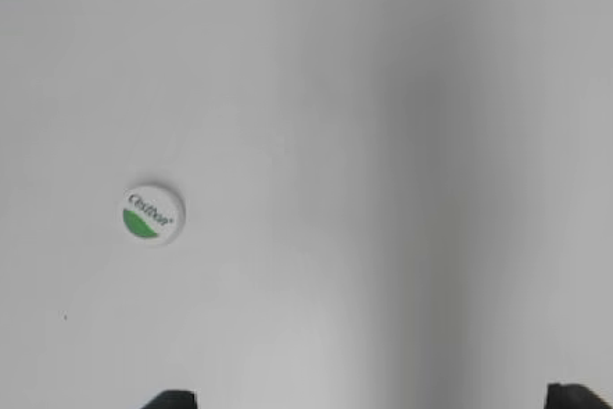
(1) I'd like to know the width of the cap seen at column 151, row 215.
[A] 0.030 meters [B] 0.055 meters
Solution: [A]
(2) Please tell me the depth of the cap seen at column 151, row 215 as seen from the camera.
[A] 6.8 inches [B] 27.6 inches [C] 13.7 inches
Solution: [C]
